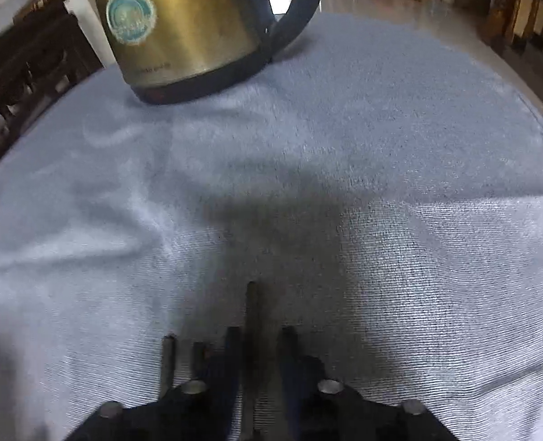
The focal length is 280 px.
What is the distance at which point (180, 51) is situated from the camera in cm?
18.5

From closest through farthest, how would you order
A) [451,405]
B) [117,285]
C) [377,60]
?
[451,405]
[117,285]
[377,60]

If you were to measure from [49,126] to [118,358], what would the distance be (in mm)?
350

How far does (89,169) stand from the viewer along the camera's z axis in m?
0.20

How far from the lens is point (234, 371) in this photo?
88 mm

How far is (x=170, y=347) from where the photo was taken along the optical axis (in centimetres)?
12.2

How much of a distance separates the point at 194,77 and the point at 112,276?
17.0 centimetres

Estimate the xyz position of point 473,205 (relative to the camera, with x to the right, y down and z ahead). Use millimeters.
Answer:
(129, -15, 144)

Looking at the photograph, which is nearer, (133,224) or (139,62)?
(133,224)

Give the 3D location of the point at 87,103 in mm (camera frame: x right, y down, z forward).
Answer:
(-234, -165, 280)

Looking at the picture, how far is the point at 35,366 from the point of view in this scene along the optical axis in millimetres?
121

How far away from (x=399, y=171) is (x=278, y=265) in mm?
98

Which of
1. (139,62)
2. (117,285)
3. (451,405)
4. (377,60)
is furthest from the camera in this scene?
(377,60)

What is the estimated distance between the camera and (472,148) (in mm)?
168

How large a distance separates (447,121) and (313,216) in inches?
5.94

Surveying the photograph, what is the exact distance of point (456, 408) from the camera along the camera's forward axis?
89 mm

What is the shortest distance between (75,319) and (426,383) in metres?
0.21

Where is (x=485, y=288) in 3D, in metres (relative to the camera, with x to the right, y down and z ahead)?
(0.121, 0.032, 0.118)

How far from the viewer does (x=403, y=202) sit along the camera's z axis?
0.489 feet

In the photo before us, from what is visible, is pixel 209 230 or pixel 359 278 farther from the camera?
pixel 209 230

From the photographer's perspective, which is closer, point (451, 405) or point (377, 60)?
point (451, 405)

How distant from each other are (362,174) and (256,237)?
0.246 ft

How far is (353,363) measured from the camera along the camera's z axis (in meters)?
0.11
